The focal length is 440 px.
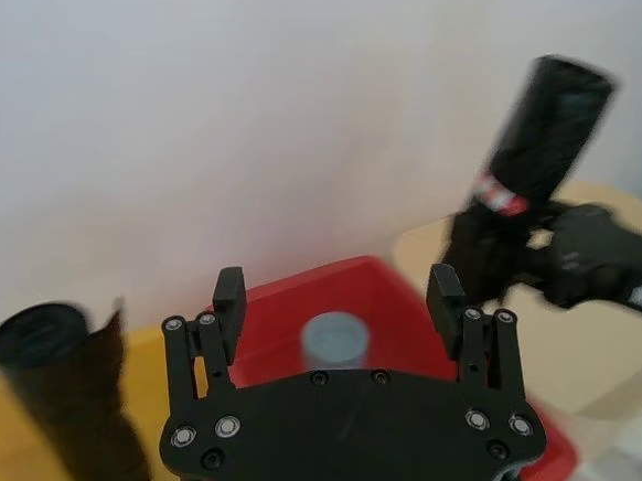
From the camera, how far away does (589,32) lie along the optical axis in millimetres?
541

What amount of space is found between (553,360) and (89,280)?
459mm

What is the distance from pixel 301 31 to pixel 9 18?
19.4cm

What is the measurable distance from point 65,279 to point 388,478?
32.6cm

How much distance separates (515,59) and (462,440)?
0.508m

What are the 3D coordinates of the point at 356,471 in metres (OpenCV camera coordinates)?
(0.008, 0.053, 0.100)

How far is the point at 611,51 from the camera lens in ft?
1.915

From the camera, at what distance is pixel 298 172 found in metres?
0.414

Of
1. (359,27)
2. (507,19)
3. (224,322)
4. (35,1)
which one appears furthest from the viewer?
(507,19)

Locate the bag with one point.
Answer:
(62, 394)

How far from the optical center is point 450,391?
0.381ft

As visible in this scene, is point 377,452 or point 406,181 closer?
point 377,452

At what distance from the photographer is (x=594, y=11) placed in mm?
525

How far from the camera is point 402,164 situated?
0.485m

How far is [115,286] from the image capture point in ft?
1.205

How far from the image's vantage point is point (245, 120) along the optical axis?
359mm

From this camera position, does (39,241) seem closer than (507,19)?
Yes

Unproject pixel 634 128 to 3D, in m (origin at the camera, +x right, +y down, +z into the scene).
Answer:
(0.551, -0.197, 0.739)
